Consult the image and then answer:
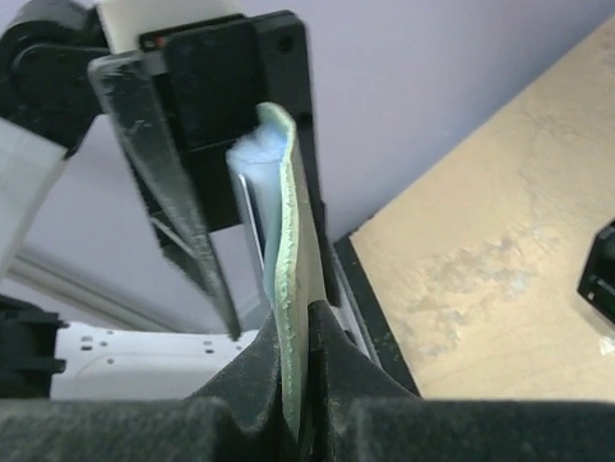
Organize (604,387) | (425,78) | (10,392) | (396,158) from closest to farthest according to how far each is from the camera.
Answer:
(10,392), (604,387), (425,78), (396,158)

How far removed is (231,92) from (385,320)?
0.448 meters

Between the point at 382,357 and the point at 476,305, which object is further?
the point at 382,357

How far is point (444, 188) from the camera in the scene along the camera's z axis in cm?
66.2

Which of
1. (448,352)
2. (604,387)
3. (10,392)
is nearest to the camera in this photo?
(10,392)

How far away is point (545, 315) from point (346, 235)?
0.333m

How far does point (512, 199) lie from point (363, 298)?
0.222 meters

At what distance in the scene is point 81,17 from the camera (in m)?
0.279

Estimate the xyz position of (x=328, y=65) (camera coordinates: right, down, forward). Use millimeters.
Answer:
(26, -202, 624)

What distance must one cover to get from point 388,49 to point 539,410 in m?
0.641

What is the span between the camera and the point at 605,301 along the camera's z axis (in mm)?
414

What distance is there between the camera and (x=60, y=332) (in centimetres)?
40.9

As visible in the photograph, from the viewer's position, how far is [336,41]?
60.8 cm

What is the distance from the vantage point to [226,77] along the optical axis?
0.722ft

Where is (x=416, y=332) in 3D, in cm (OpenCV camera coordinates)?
(12.7, 11.8, 57.8)

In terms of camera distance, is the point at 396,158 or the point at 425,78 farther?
the point at 396,158

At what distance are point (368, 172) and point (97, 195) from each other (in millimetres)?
374

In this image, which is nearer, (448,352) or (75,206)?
(448,352)

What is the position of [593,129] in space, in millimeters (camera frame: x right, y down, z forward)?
(315, -111, 553)

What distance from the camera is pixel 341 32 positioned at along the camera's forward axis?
60.3 centimetres

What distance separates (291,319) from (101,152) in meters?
0.598

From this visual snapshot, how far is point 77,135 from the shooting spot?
0.290 m

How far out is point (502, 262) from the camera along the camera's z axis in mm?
547
